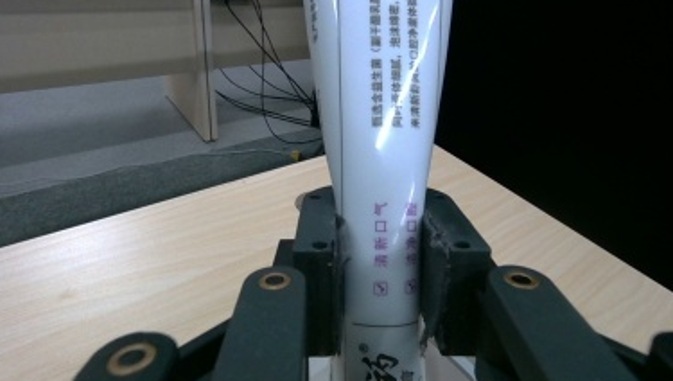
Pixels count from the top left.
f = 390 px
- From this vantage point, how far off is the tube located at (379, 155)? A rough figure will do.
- 0.08 m
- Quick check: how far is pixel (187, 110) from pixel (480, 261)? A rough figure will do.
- 1.89 m
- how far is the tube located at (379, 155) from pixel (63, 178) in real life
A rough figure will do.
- 1.64 m
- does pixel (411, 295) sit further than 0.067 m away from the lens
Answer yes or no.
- Yes
